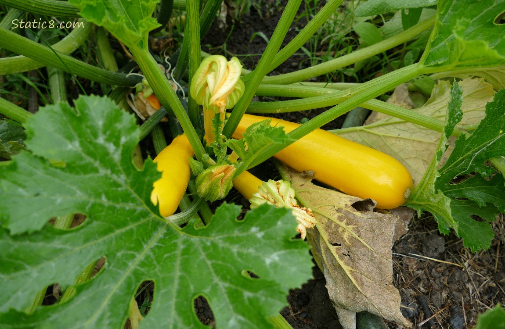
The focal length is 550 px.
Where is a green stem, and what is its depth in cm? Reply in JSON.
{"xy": [333, 100], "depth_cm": 52.5}
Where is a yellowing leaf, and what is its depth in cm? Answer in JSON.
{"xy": [414, 134], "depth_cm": 58.6}
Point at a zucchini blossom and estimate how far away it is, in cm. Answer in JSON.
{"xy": [216, 89], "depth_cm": 43.5}
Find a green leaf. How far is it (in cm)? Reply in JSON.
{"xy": [431, 175], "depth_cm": 49.7}
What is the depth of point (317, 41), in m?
0.73
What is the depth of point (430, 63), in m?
0.44
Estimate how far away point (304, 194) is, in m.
0.56
